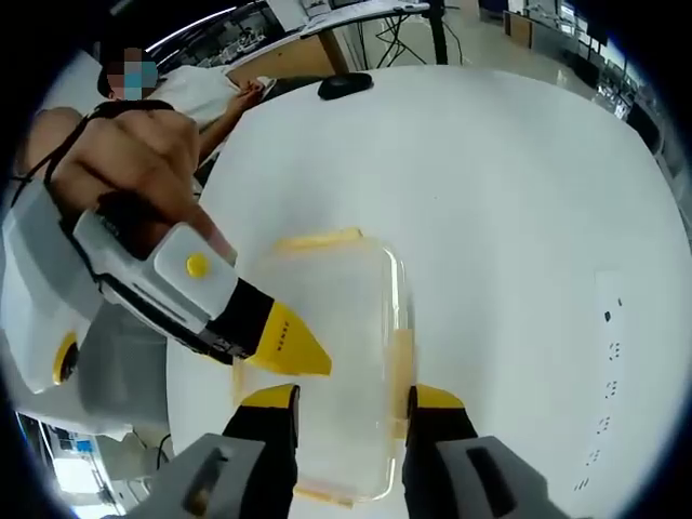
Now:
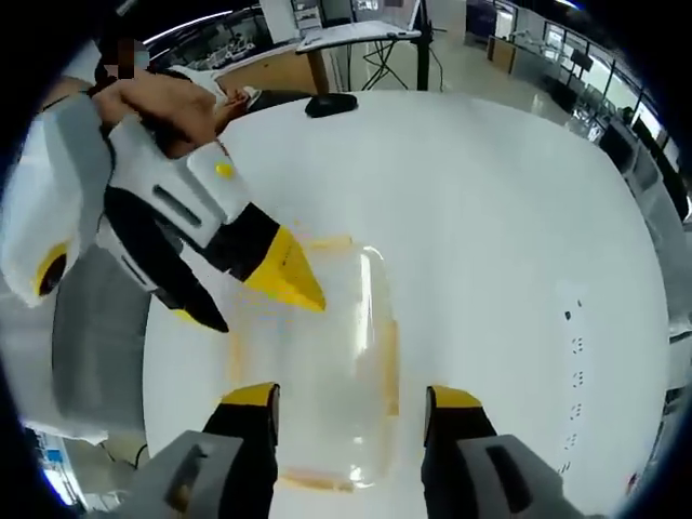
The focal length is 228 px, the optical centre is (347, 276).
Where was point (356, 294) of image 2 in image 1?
[366, 295]
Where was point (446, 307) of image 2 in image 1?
[471, 311]
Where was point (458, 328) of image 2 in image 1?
[484, 335]
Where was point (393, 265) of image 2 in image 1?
[412, 261]
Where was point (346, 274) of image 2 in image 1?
[360, 272]
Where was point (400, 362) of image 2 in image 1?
[416, 372]
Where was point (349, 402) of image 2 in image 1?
[359, 411]
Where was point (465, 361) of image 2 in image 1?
[488, 373]
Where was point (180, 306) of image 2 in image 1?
moved
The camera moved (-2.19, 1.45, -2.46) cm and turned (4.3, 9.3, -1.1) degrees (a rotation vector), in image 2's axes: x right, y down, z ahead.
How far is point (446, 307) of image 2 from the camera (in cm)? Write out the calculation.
Match in image 1: (471, 311)
Lens distortion: too large to triangulate
Estimated depth: about 21.1 cm
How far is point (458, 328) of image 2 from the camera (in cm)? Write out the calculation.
Match in image 1: (484, 335)
Lens distortion: too large to triangulate
Estimated depth: about 20.2 cm
